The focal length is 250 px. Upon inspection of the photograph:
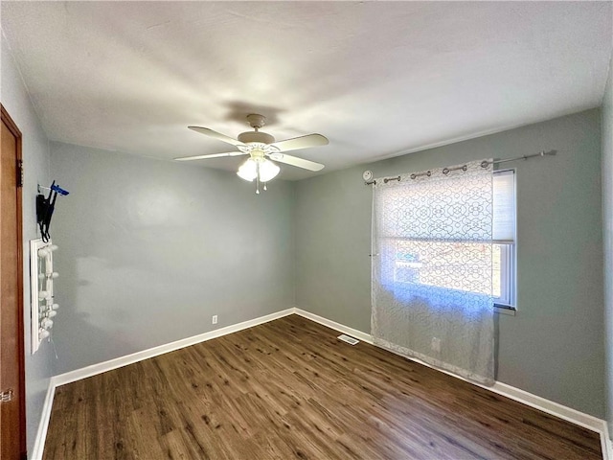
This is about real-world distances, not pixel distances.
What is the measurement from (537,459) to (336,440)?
1.32 m

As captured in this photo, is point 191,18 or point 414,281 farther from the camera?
point 414,281

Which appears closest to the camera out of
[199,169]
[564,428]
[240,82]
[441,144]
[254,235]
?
[240,82]

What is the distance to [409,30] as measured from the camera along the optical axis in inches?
43.1

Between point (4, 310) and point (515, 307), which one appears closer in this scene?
point (4, 310)

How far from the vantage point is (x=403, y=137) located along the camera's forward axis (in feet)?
7.93

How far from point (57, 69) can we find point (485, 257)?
3.39 m

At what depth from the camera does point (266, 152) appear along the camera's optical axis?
6.40ft

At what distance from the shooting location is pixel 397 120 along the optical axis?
6.63ft

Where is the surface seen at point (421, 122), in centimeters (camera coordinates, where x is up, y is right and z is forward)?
(90, 97, 206)

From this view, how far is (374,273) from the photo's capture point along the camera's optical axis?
3.22 meters

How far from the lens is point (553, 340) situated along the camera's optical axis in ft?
6.58

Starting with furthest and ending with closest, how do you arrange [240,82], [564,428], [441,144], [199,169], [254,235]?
[254,235] → [199,169] → [441,144] → [564,428] → [240,82]

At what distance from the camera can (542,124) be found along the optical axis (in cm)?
206

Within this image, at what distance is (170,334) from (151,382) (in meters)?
0.73

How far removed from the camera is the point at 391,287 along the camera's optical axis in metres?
3.05

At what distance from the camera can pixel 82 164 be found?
8.41 ft

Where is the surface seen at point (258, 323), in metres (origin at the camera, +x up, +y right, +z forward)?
(-1.50, -0.77, 3.95)

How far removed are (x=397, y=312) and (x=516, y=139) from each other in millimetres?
2114

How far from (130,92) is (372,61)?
1.49 meters

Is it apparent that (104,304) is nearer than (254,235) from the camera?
Yes

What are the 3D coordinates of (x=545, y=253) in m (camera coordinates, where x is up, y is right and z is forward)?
(-0.19, 1.98, 2.04)

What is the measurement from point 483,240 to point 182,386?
322 cm
